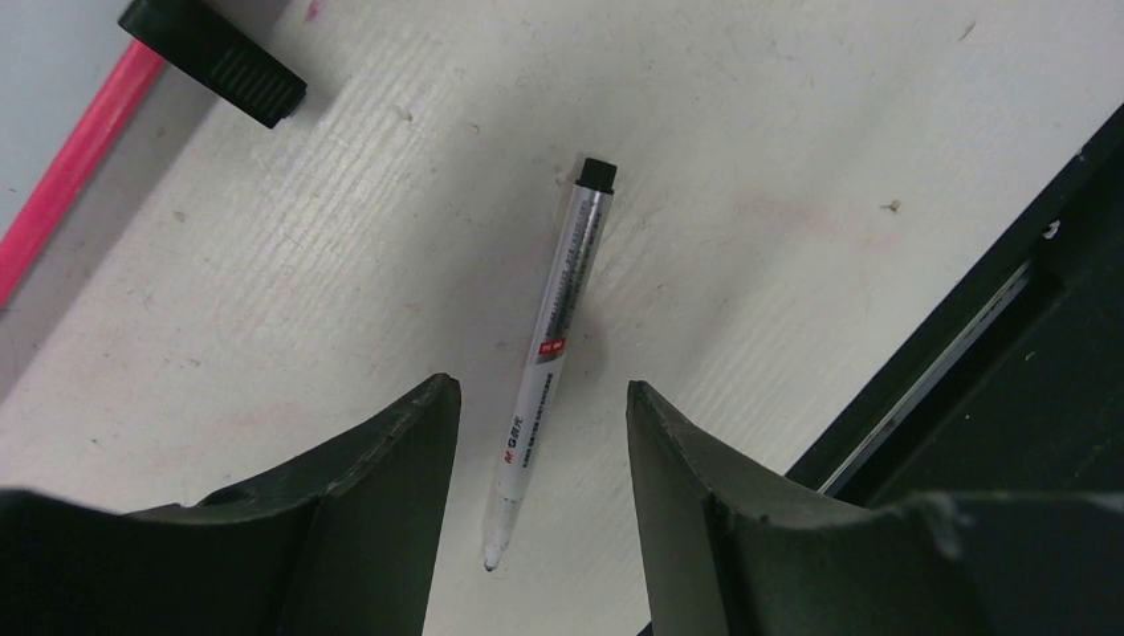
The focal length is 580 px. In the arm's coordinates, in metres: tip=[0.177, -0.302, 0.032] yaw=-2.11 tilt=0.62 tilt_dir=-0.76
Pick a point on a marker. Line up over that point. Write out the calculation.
Marker: at (558, 333)
Where the gripper would land: (532, 366)
Gap right in the image ≈ 0.008 m
Gap up in the image ≈ 0.010 m
Image right, in the arm's axes = (cos(yaw), sin(yaw)) = (cos(-2.11), sin(-2.11)) = (-0.513, -0.858)
Image up, in the arm's axes = (-sin(yaw), cos(yaw)) = (0.858, -0.513)
Move = gap right × image right + gap up × image up = 0.008 × (-0.513, -0.858) + 0.010 × (0.858, -0.513) = (0.004, -0.012) m
Goal = tip + move = (0.177, -0.302) + (0.004, -0.012) = (0.181, -0.314) m
Distance to move = √(0.004² + (-0.012)²) = 0.013 m
Lined up before the move (within 0.02 m)? 0.013 < 0.02, so yes
